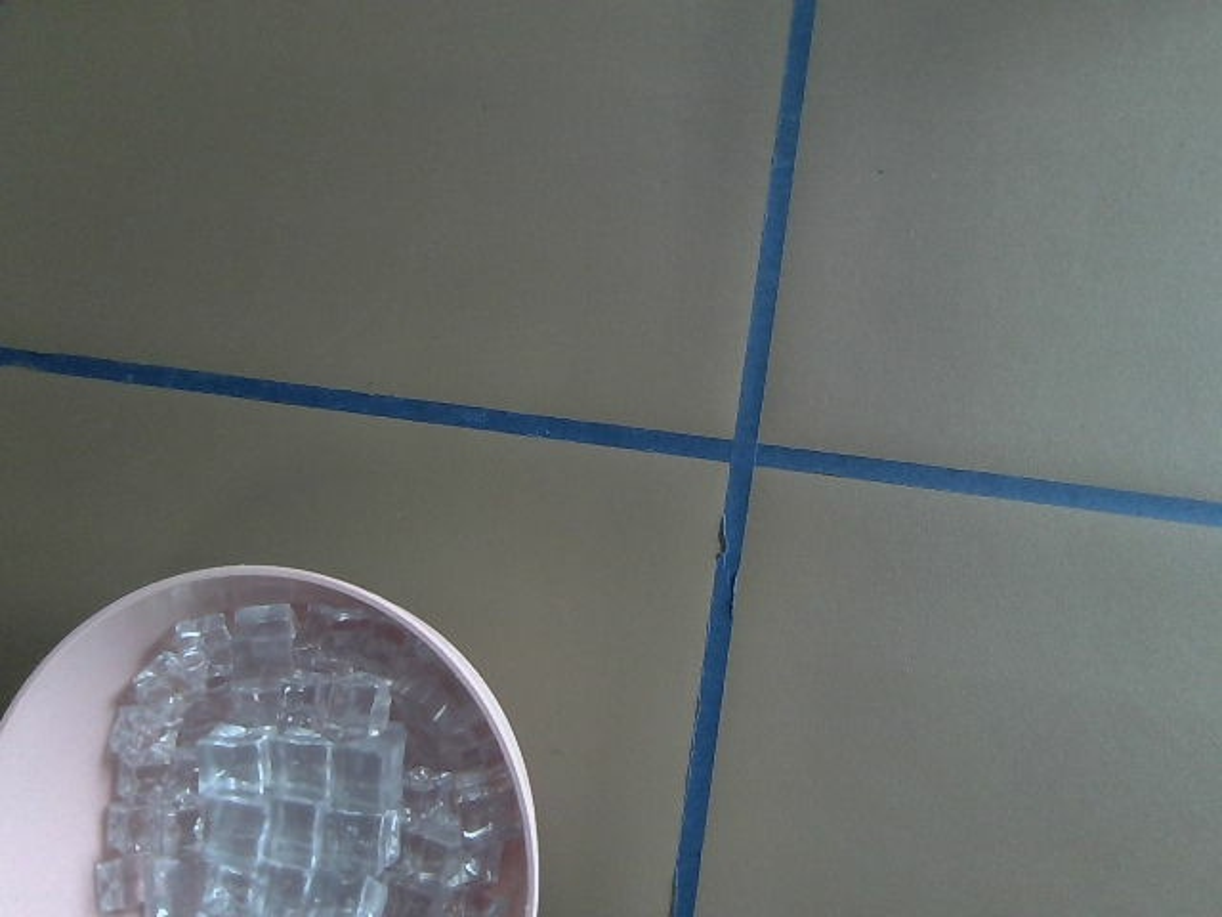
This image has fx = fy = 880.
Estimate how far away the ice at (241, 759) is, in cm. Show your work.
Physical size ≈ 2.7 cm
Endpoints: (199, 759), (268, 759)
Size in pixels = 268 - 199 = 69 px
Distance from the camera = focal length · physical size / size in pixels = 880 · 2.7 / 69 = 34.4 cm
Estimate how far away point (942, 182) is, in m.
0.390
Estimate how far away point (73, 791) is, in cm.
34.2
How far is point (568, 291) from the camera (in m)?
0.402
